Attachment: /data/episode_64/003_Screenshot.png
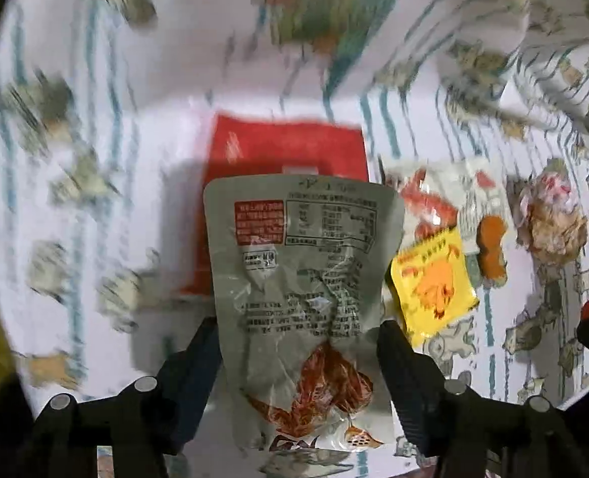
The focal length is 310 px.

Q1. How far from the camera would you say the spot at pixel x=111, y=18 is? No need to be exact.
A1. 103 millimeters

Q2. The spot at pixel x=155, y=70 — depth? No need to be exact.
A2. 132 millimeters

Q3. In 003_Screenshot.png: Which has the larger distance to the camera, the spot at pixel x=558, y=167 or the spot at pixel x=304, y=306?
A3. The spot at pixel x=558, y=167

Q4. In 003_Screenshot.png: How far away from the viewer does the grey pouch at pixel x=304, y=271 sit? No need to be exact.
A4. 104 millimeters

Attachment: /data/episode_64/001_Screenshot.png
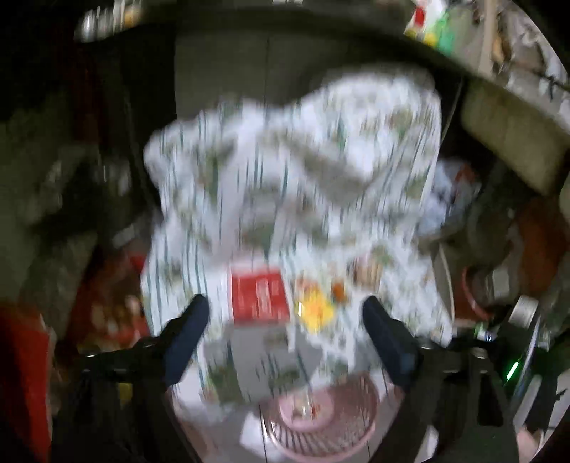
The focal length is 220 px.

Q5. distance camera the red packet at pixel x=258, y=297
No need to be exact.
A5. 367 millimeters

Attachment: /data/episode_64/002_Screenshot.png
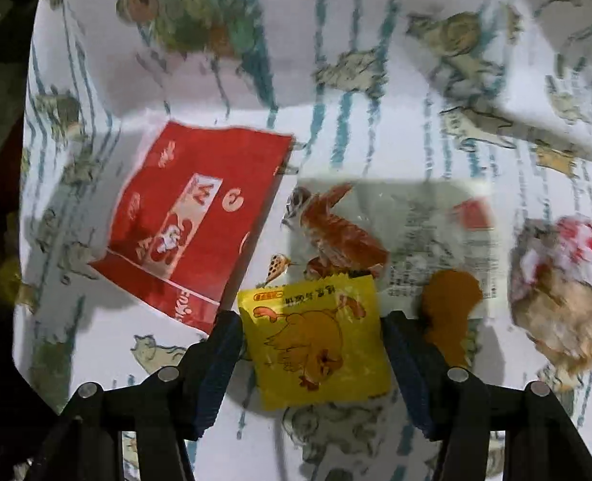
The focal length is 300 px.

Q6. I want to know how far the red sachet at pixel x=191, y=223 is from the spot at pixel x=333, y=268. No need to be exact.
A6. 76 millimeters

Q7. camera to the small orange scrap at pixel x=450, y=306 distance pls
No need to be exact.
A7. 114 millimeters

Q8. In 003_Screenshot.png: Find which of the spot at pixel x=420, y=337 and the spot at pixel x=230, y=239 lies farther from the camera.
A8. The spot at pixel x=420, y=337

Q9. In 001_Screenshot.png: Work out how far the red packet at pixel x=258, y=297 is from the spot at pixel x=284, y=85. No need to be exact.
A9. 621 millimeters

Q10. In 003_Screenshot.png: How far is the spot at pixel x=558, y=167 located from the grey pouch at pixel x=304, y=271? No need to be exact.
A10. 324 millimeters

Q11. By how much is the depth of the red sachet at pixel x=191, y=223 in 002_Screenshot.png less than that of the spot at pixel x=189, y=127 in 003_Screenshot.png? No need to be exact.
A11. 26 millimeters

